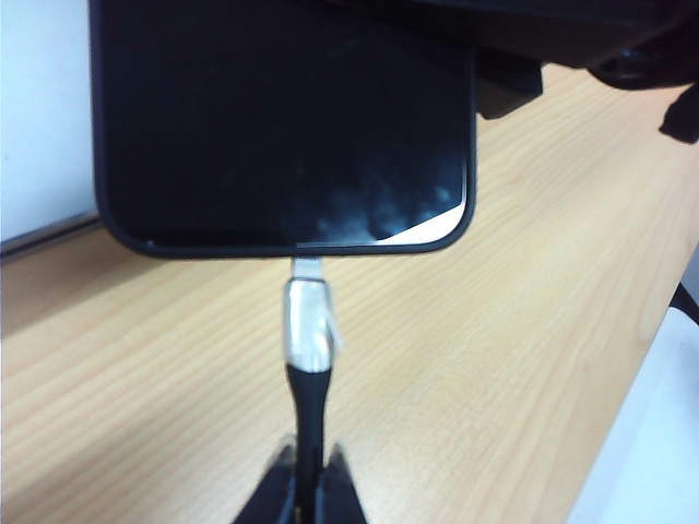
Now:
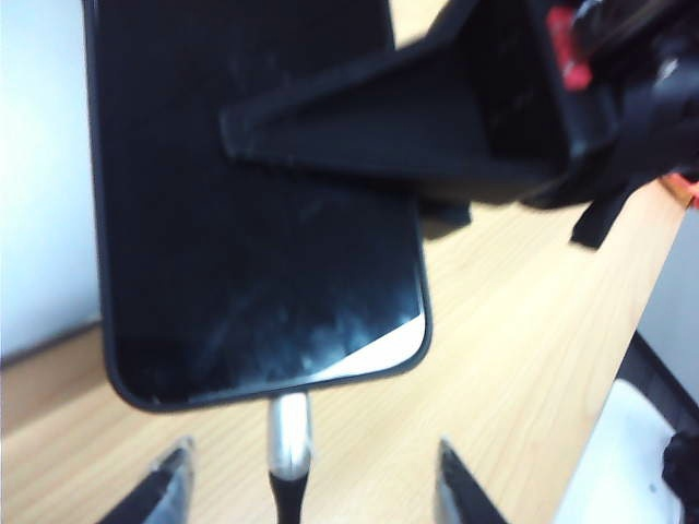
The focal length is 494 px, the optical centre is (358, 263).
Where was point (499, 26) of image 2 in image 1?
out of view
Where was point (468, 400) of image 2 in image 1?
[518, 316]
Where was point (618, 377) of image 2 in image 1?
[672, 304]
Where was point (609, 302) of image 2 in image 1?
[666, 228]
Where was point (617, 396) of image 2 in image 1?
[670, 324]
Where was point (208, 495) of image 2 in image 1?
[252, 392]
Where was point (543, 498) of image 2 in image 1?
[594, 419]
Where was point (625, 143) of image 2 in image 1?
out of view
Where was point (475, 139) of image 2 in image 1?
out of view
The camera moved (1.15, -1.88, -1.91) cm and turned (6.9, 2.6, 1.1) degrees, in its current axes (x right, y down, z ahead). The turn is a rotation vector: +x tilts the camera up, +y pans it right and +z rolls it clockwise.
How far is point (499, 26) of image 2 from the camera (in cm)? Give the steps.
In image 1: out of view, so can't triangulate
Depth ≈ 13.2 cm
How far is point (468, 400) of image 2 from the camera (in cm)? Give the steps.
In image 1: (518, 316)
Lens distortion: small
Corrected for the turn = (518, 316) rotated by (-6.9, -2.6, -1.1) degrees = (498, 373)
Disparity in x = 498 - 468 = 30 px
Pixels from centre = 498 - 358 = 140 px
Depth = (focal length × move right - pixels from centre × move ahead) / disparity = (494 × 1.15 - 140 × (-1.91)) / 30 = (568.1 - (-267.4)) / 30 = 835.5 / 30 = 27.9 cm
